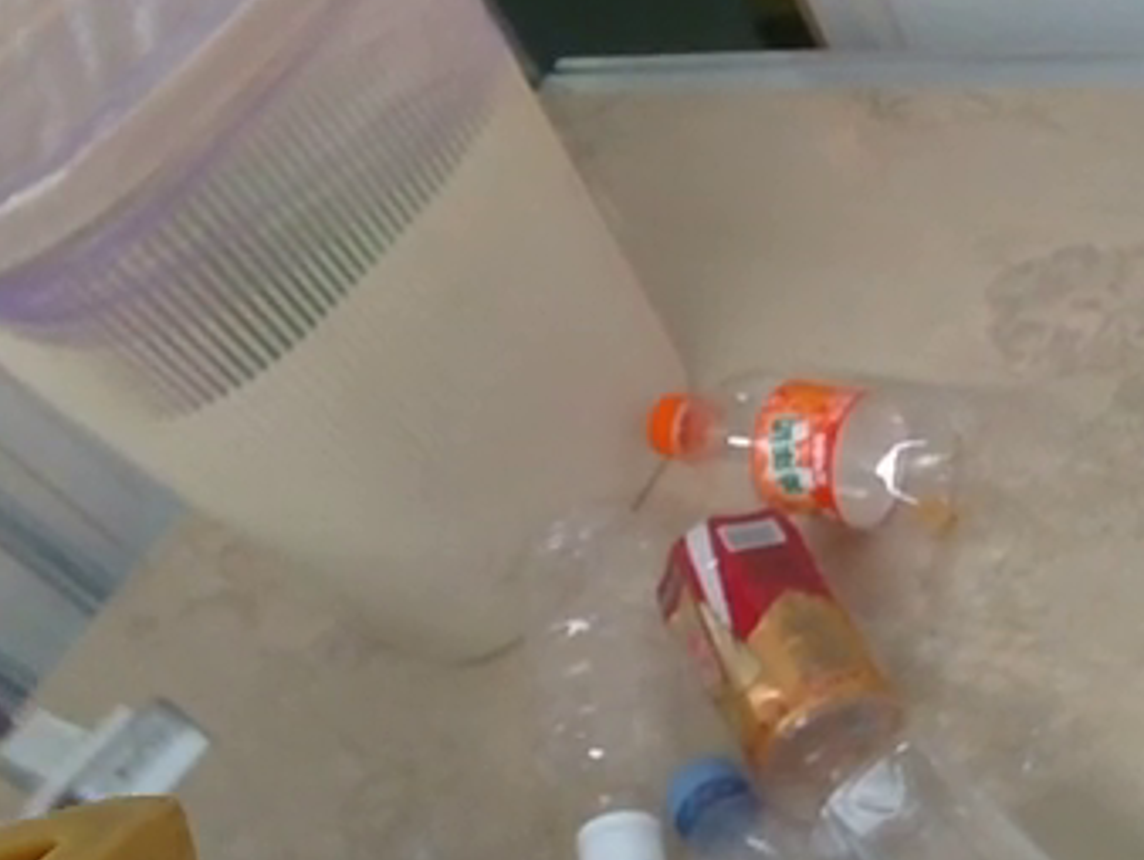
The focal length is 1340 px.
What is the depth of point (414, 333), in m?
0.514
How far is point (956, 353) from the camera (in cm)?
61.9
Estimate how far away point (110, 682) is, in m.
0.739
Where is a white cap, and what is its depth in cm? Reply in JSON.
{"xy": [621, 844], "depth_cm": 47.2}
